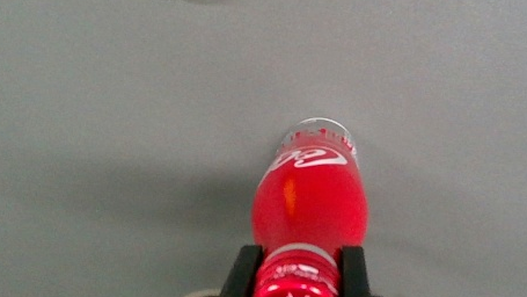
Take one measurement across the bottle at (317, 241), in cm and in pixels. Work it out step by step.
True size ≈ 3.6 cm
Opposite edges: (255, 240), (361, 242)
Size in pixels = √((361 − 255)² + (242 − 240)²) = 106 px
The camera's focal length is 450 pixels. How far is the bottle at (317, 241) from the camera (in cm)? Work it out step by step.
Depth = focal length × true size ÷ size in pixels = 450 × 3.6 ÷ 106 = 15.3 cm
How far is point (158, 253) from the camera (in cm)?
31.0
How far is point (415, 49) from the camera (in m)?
0.287
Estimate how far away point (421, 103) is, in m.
0.293
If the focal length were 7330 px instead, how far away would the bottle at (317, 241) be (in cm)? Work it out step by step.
Depth = focal length × true size ÷ size in pixels = 7330 × 3.6 ÷ 106 = 248.9 cm
